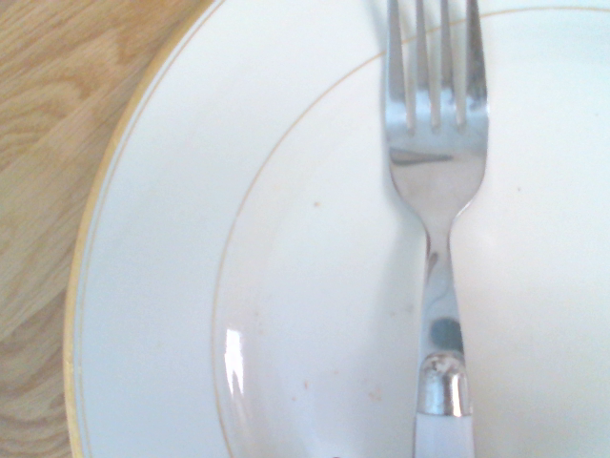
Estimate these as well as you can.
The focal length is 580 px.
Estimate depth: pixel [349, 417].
169 mm
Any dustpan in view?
no
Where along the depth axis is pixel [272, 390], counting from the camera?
168 mm
